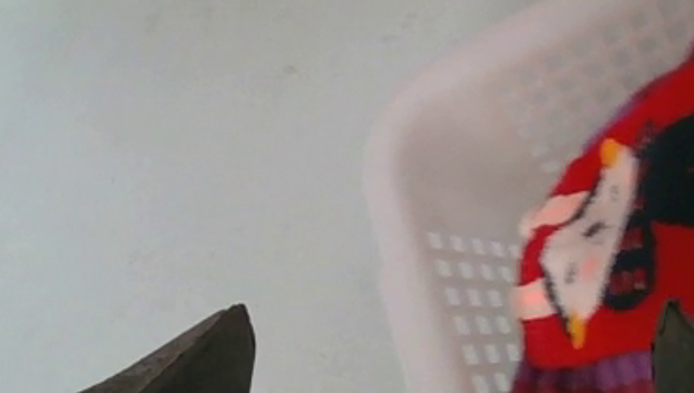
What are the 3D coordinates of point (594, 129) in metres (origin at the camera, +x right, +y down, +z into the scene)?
(0.094, -0.026, 0.302)

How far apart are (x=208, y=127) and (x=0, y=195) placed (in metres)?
0.153

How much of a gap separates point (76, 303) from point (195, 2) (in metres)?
0.182

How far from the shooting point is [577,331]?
0.229m

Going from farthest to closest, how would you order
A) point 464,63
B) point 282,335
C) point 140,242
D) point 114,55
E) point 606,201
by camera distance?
point 114,55 > point 140,242 > point 282,335 > point 464,63 > point 606,201

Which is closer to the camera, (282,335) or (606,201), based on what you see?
(606,201)

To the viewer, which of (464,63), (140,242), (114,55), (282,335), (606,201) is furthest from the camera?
(114,55)

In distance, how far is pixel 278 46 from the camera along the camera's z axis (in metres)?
0.448

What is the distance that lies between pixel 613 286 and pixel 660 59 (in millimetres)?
101

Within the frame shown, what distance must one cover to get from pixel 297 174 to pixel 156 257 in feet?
0.310

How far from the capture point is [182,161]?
0.462 meters

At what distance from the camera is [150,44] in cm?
49.4

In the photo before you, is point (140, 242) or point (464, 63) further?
point (140, 242)

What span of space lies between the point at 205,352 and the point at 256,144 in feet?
1.056

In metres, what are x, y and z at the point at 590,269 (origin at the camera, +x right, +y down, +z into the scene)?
(0.070, 0.021, 0.226)

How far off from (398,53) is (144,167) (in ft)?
0.526

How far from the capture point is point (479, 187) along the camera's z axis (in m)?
0.301

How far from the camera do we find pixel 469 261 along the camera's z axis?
285 mm

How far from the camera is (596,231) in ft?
0.783

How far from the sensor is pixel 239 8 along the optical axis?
46.8 centimetres

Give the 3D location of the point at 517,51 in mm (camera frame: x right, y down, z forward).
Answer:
(57, -48, 267)

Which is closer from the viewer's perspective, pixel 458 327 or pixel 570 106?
pixel 458 327

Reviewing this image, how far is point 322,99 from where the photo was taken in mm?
427
